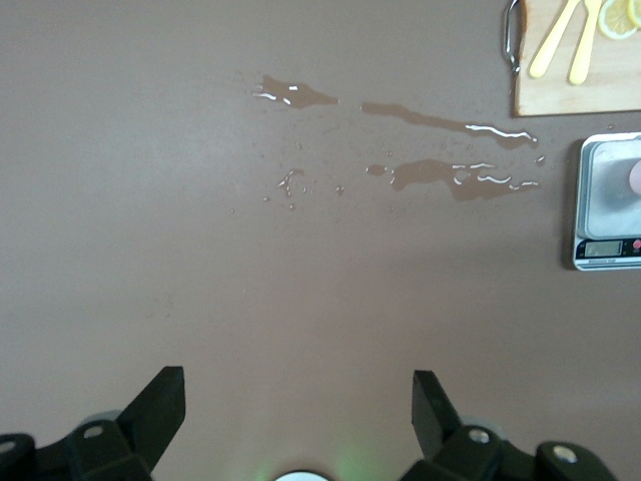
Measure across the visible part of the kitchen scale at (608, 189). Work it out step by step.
True size ≈ 20.3 cm
Edges: (606, 134), (606, 269)
Apparent size = 269 − 134 = 135 px
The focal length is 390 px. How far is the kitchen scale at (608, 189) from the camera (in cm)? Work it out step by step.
Distance = focal length × true size ÷ apparent size = 390 × 20.3 ÷ 135 = 58.6 cm
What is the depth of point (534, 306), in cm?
63.6
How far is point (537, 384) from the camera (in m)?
0.664
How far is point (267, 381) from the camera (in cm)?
67.8
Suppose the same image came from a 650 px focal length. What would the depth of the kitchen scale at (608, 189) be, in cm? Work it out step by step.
Distance = focal length × true size ÷ apparent size = 650 × 20.3 ÷ 135 = 97.7 cm
